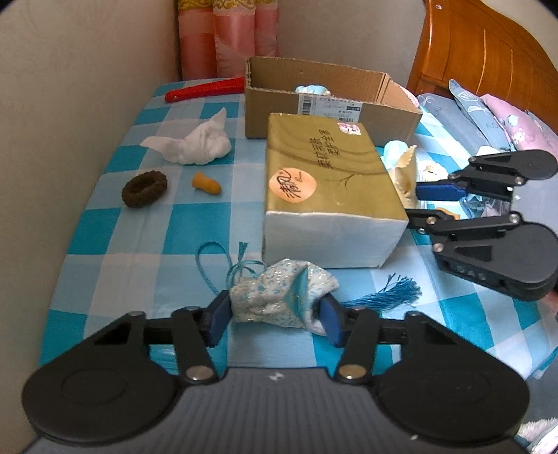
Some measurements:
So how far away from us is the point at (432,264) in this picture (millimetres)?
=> About 201 millimetres.
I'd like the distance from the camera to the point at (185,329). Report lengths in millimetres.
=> About 81 millimetres.
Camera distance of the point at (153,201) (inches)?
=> About 9.0 inches.
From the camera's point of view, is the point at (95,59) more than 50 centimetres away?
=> No.
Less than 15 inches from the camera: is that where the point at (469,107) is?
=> No.
